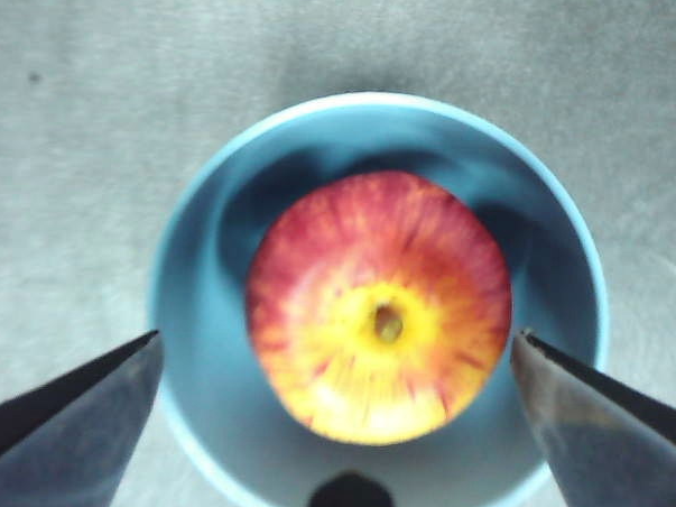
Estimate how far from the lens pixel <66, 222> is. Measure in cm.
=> about 19.9 centimetres
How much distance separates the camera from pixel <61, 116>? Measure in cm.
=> about 19.5 centimetres
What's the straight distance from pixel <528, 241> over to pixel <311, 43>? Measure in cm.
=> about 10.5 centimetres
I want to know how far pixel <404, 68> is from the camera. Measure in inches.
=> about 7.2 inches
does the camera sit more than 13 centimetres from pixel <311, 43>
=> yes
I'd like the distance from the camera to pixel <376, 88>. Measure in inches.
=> about 7.3 inches
